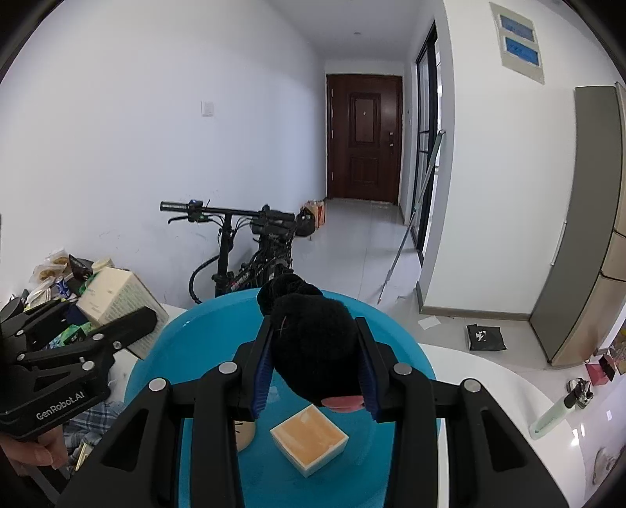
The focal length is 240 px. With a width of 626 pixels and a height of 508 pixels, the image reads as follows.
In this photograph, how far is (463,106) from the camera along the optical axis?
84.2 cm

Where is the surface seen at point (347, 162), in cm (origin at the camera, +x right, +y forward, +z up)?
(56.9, 359.2, 158.8)

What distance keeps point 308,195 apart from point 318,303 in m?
2.94

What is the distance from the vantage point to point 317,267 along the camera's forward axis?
2047 millimetres

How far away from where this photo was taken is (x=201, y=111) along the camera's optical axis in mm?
940

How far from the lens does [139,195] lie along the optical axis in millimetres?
732

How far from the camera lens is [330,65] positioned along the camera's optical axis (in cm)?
280.6

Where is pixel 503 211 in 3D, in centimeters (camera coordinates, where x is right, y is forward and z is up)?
(108.9, 102.3, 28.2)

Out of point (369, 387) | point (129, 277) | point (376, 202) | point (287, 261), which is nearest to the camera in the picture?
point (369, 387)

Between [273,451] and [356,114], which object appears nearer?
[273,451]

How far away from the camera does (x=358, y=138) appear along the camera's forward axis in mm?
3361

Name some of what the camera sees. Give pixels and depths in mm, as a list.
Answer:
- small orange-topped box [308, 439]: 187 mm
- black fluffy scrunchie [308, 344]: 89 mm

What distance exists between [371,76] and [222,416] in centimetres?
407.0

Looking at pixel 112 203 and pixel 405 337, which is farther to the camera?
pixel 112 203

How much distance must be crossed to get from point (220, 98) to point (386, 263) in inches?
72.16

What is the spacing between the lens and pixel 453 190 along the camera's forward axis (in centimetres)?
108.0

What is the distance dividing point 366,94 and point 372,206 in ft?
5.97

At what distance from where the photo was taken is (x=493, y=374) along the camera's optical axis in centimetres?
28.0
